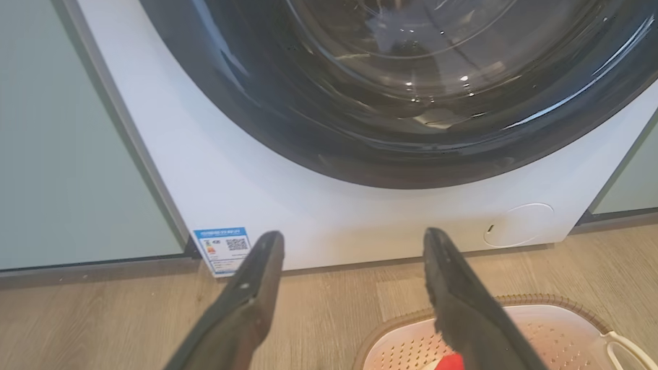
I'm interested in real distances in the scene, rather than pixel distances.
Query: Pixel (370, 257) from pixel (55, 57), distance?
Result: Approx. 0.444 meters.
Query: Estimate how far pixel (196, 189) lies from pixel (167, 210) in the physical scene.
Result: Approx. 0.069 meters.
Query: Of the two, pixel (337, 288) and pixel (500, 34), which is closest to the camera?
Result: Pixel (500, 34).
Query: Which one is more in the foreground, pixel (196, 189) or pixel (55, 57)?
Result: Pixel (55, 57).
Query: Which sits in front relative to the camera, pixel (370, 257) or pixel (167, 210)?
Result: Pixel (167, 210).
